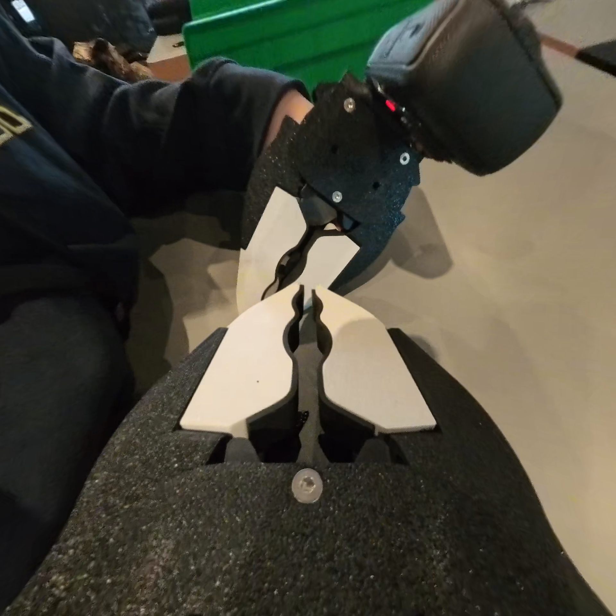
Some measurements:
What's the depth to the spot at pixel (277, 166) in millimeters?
144
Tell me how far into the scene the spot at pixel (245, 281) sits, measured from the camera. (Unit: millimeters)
165
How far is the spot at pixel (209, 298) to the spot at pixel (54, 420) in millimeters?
119
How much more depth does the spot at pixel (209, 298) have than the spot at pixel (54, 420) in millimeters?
103
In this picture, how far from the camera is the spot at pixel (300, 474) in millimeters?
50
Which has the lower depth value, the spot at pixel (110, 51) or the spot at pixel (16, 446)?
spot at pixel (16, 446)
